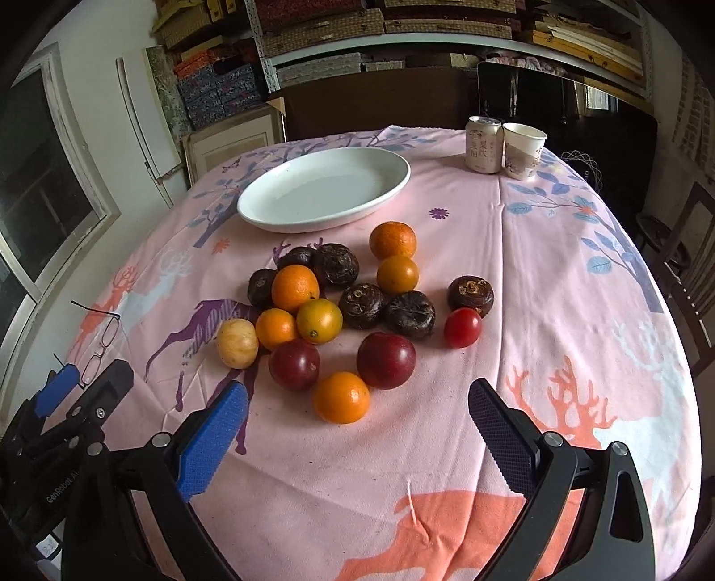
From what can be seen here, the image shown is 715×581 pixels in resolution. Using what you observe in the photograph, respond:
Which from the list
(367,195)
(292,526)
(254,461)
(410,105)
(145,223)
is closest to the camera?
(292,526)

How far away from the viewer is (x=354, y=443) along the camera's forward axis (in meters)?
0.170

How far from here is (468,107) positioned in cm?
86.4

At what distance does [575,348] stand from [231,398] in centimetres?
24.7

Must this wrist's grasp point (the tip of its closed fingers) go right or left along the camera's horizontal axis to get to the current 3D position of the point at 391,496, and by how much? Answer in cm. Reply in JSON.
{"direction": "right", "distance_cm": 1.9}

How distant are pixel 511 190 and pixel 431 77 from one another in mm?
897

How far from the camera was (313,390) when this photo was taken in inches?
7.95

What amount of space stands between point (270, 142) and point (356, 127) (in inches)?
16.23

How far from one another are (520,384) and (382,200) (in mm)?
237

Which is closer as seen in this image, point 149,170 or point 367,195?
point 367,195

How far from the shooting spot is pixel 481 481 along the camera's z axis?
13.6cm

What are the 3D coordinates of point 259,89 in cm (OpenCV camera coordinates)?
(-50.2, -108.5, 100.2)

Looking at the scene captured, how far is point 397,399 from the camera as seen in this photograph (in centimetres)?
18.7

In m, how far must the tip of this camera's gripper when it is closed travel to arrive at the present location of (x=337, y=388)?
0.046

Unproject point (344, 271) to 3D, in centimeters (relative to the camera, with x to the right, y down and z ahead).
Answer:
(-1.4, -3.0, 24.6)

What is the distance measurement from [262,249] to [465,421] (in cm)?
29.3

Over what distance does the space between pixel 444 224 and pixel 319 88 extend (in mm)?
1104

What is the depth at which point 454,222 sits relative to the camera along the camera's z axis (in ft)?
1.006

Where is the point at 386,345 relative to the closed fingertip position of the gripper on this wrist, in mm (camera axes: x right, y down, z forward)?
(16, -10, 48)

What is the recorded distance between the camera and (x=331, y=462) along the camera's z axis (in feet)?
0.531

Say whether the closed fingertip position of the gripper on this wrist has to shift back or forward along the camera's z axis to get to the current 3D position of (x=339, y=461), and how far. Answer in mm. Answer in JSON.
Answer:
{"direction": "forward", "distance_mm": 33}

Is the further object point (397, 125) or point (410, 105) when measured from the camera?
point (397, 125)

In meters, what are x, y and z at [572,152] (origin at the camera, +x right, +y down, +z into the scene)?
(0.916, -0.655, 0.777)

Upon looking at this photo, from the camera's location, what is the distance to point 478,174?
0.383 meters

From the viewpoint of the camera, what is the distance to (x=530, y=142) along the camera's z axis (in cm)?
29.4

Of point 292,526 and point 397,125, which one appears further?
point 397,125

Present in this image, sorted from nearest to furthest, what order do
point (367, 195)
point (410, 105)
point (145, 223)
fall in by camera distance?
point (367, 195) → point (410, 105) → point (145, 223)
